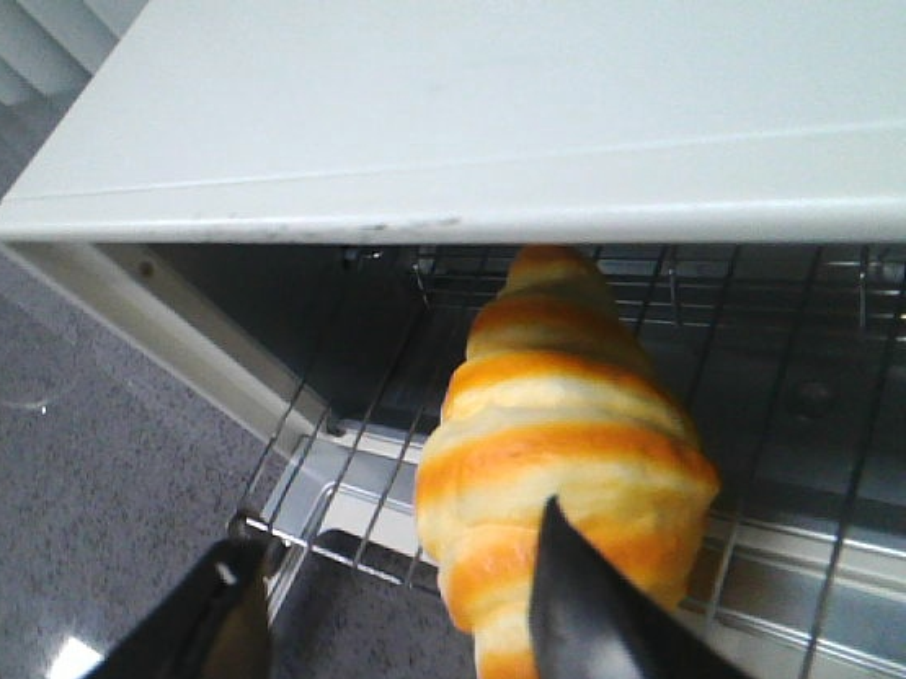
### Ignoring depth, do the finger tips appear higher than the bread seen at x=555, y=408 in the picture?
No

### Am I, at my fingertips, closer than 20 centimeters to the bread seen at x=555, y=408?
Yes

